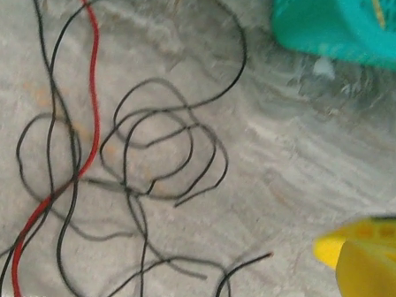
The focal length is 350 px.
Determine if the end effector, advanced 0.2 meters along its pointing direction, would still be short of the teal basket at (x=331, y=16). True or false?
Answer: false
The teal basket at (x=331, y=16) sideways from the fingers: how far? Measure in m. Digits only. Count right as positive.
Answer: 0.087
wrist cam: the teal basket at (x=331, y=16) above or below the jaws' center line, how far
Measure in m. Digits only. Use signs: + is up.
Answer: 0.048
